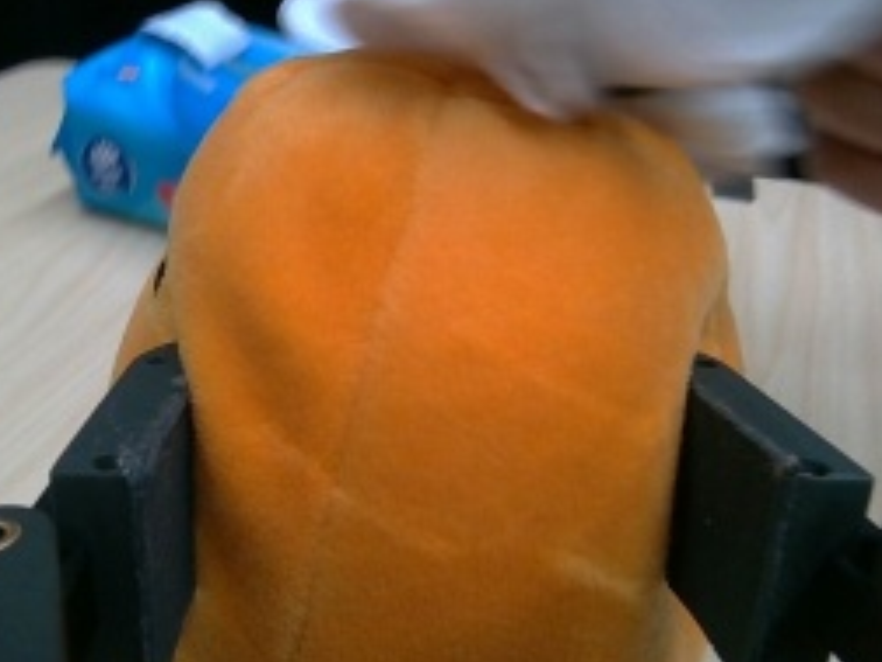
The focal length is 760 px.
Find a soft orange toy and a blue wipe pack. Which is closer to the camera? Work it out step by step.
Soft orange toy: at (439, 306), depth ≈ 7.8 cm
Blue wipe pack: at (148, 89), depth ≈ 34.9 cm
Depths: 7.8 < 34.9
Closer: soft orange toy
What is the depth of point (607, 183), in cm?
8.3
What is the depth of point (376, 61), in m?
0.088
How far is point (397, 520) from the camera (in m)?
0.076
